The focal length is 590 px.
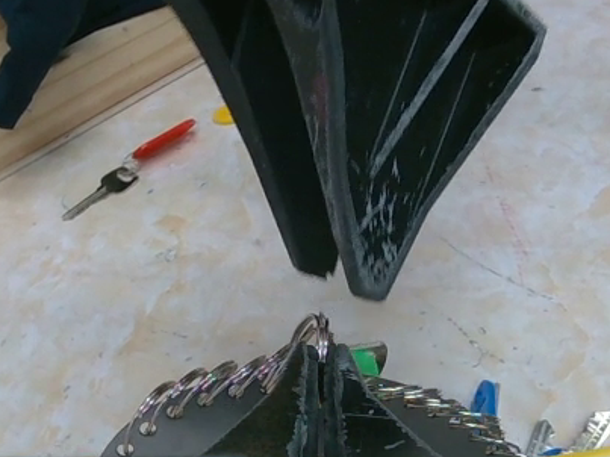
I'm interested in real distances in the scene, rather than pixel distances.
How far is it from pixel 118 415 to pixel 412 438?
20.7 centimetres

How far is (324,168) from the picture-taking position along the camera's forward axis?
0.452 ft

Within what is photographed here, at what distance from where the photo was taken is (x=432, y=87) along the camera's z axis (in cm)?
14.5

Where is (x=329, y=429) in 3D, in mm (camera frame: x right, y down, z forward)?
(4, 32, 93)

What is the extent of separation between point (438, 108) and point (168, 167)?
270 mm

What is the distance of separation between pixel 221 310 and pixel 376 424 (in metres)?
0.209

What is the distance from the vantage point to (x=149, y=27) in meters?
0.441

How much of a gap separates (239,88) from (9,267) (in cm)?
26.3

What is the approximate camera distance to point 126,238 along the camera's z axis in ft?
1.143

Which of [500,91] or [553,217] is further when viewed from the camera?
[553,217]

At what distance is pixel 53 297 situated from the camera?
32.5 cm

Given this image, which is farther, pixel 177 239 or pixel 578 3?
pixel 578 3

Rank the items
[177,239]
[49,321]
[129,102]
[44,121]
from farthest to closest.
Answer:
[129,102]
[44,121]
[177,239]
[49,321]

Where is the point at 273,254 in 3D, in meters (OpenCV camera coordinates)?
(-0.017, 0.014, 0.315)

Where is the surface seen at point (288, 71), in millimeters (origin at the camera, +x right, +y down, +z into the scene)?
(-4, -39, 152)

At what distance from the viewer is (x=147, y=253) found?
0.336 meters

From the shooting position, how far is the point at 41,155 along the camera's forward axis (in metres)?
0.431

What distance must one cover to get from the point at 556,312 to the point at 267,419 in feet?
0.653

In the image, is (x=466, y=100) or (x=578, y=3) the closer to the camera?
(x=466, y=100)

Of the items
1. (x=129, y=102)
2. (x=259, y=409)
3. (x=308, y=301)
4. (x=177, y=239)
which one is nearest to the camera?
(x=259, y=409)

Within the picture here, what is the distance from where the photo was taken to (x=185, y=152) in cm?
40.0

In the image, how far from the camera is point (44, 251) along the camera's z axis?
35.5 cm

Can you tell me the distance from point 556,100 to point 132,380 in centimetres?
29.1
